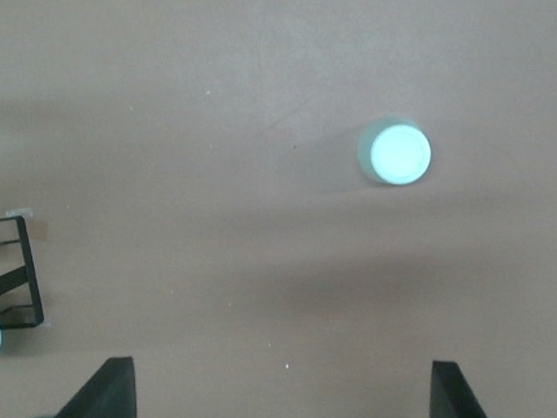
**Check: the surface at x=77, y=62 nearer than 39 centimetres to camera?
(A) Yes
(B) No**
B

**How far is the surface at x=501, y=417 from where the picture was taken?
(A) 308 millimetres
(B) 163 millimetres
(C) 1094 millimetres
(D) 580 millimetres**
D

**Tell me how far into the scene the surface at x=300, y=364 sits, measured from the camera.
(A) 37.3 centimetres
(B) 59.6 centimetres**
B

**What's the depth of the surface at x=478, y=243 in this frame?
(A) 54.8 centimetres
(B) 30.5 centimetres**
A

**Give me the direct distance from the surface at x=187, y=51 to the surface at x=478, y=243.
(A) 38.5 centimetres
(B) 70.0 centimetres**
A

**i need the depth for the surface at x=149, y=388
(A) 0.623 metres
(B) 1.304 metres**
A

